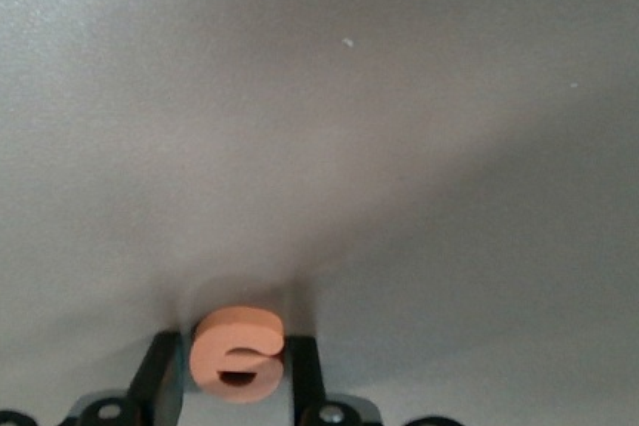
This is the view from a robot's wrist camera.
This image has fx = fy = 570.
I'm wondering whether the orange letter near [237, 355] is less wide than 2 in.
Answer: Yes
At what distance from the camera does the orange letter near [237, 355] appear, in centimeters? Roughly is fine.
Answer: Approximately 15 cm
